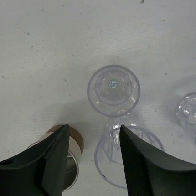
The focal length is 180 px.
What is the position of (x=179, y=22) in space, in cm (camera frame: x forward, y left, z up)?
(26.1, -11.8, 10.9)

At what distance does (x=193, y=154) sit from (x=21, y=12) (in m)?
0.359

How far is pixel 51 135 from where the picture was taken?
4.64 inches

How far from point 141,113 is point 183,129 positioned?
0.073 m

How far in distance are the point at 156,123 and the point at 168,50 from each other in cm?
11.4

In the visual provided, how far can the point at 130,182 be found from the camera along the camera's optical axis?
104mm

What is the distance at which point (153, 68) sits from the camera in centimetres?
27.6

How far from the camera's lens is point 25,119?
308 millimetres

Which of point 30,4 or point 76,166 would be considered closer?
point 76,166

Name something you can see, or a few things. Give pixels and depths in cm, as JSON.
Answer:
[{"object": "beige-brown cup", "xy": [76, 141], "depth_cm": 26.2}]

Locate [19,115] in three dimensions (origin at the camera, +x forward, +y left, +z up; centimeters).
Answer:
(30.8, 13.6, -3.0)

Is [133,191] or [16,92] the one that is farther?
[16,92]

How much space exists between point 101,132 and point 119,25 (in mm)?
169

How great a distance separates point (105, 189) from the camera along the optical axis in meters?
0.322

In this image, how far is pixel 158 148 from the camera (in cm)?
29.5

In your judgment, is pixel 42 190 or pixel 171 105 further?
pixel 171 105

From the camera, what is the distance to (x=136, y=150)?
0.091 m

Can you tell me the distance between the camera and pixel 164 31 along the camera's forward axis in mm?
265
